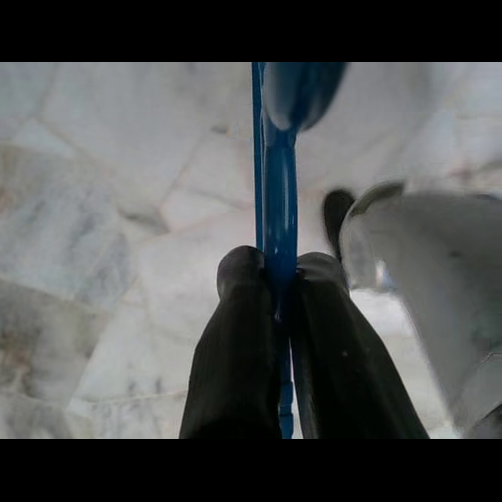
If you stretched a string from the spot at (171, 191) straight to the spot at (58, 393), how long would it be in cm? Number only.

61.1

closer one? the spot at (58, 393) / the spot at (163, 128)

spot at (163, 128)

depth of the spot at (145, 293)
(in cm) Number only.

70.7

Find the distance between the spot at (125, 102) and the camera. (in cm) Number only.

62.4

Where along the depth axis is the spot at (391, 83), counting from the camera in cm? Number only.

55.1

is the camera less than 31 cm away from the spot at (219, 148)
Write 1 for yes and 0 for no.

0

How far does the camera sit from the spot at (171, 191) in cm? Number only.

65.0

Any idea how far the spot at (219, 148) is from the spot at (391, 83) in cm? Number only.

32.8

